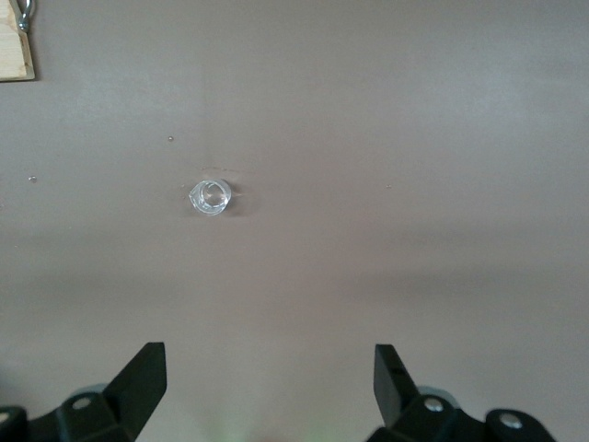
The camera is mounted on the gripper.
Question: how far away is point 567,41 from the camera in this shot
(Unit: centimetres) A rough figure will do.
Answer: About 50 centimetres.

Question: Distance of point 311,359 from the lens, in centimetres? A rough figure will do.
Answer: Its depth is about 61 centimetres.

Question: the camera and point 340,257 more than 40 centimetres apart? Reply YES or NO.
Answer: YES.

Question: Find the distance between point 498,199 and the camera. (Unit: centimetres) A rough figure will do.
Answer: Its depth is about 55 centimetres.

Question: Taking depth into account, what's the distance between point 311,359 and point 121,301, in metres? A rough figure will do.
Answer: About 0.33 metres apart.

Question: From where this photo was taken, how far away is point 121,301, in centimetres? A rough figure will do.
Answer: It's 58 centimetres away.

